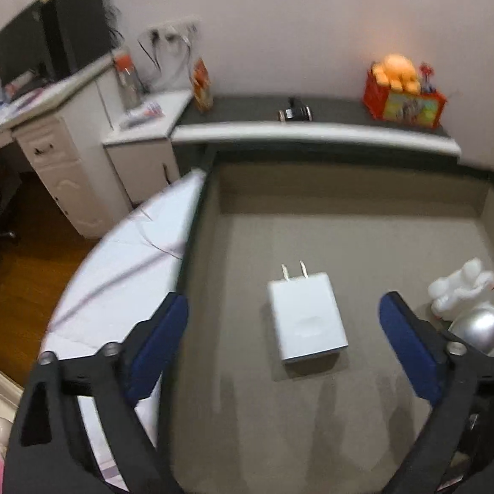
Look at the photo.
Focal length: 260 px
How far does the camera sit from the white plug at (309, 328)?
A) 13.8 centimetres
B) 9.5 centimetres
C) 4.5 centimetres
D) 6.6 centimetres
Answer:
A
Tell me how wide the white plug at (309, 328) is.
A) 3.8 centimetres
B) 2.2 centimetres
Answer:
A
